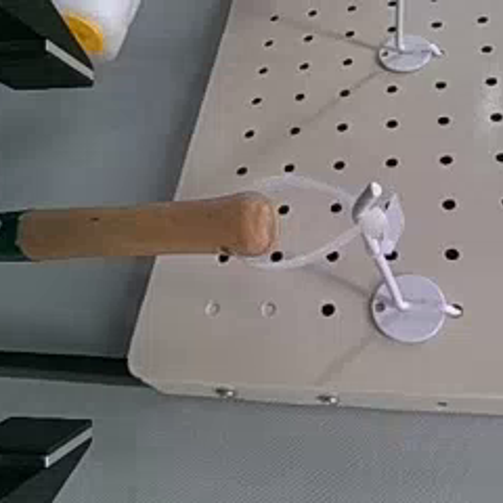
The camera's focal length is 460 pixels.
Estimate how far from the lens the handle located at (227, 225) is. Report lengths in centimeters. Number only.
13.5
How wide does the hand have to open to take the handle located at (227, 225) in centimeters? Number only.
1.5
